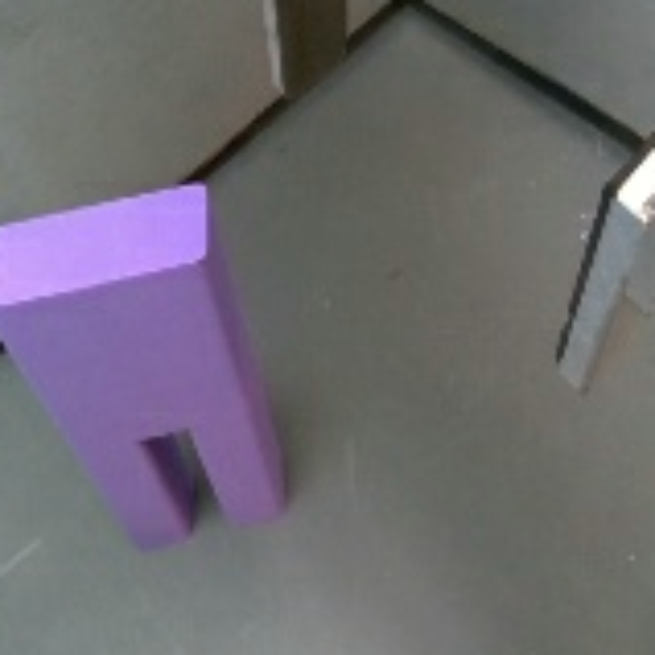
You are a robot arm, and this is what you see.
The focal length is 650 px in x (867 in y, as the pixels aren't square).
What depth does the camera see the spot at pixel (224, 63) at? Roughly is fine. Looks like 31 centimeters.
Of the spot at pixel (578, 459) and the spot at pixel (290, 240), is the latter farther from the camera? True or false? True.
The spot at pixel (385, 286) — depth? Roughly is fine. Around 27 centimeters.
Report the depth value at the spot at pixel (401, 463). Roughly is fine. The spot at pixel (401, 463) sits about 23 centimeters away.
From this vantage point, how far off is the spot at pixel (475, 360)? Roughly is fine. Approximately 25 centimeters.
In this picture, how far from the camera is the spot at pixel (59, 484)? Roughly is fine. The depth is 25 centimeters.
Next, the distance between the spot at pixel (385, 286) and the spot at pixel (475, 360). Roughly is fine. Best guess: 5 centimeters.
